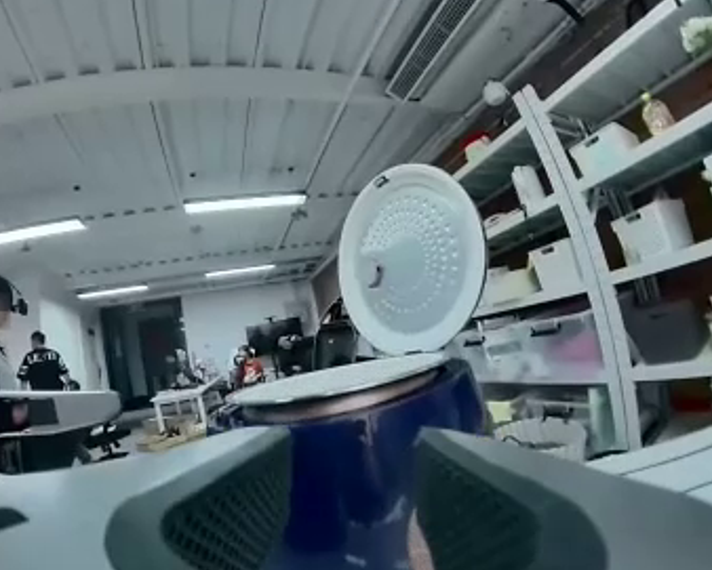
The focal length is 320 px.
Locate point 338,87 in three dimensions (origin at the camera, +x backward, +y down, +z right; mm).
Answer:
(-2014, -1398, -122)

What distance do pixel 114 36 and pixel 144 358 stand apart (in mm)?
5185

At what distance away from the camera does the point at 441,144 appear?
2649 millimetres

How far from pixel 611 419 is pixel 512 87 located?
2144 millimetres

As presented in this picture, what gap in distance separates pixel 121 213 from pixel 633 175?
4.302m

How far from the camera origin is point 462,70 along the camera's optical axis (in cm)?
179.3

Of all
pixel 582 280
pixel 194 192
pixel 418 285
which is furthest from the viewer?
pixel 194 192

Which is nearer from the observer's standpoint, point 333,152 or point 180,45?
point 180,45

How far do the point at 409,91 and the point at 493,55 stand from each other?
0.611 metres

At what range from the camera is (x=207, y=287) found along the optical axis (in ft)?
17.673

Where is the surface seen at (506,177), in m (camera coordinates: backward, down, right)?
(-1.960, -0.717, 1.015)

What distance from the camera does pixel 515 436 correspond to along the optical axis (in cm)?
142.1

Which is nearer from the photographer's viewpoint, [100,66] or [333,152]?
[100,66]

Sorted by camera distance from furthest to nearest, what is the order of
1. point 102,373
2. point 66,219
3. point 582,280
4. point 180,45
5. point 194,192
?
point 102,373
point 194,192
point 66,219
point 180,45
point 582,280

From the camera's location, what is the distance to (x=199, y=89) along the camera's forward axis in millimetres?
1646

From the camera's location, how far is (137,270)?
14.704 ft

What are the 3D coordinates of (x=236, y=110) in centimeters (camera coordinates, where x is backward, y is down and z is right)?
(-213.8, -133.0, -90.4)

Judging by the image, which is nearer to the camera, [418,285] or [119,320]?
[418,285]

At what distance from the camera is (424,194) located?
403mm

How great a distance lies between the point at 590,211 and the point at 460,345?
1.043m

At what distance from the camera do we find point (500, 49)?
5.333 feet

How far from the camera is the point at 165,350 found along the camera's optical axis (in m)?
5.046

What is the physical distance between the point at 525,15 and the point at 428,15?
0.596m
